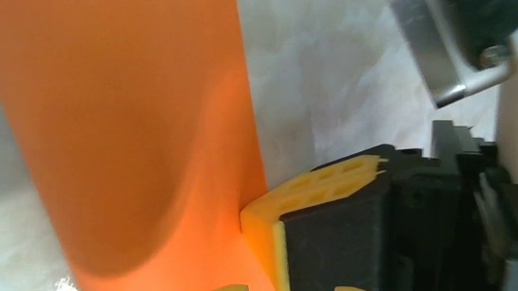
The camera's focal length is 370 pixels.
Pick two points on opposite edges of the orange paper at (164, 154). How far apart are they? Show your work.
True size: about 8.0 cm
Endpoints: (33, 176), (256, 139)
Size in pixels = sqrt((256 - 33)^2 + (176 - 139)^2) = 226 px
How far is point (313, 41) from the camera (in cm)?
16.7
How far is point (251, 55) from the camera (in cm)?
14.8
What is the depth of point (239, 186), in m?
0.159
